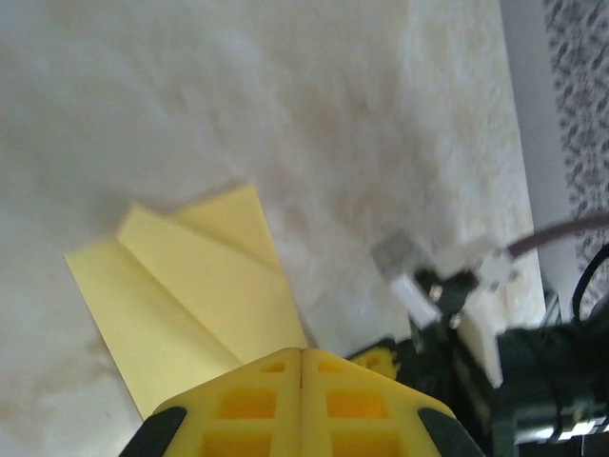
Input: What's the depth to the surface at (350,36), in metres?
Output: 0.279
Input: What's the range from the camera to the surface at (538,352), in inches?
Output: 7.7
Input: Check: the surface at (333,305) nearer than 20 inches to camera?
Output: yes
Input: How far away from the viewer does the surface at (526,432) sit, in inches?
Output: 7.2
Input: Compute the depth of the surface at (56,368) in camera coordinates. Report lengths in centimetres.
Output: 14.1
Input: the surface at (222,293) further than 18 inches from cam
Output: no
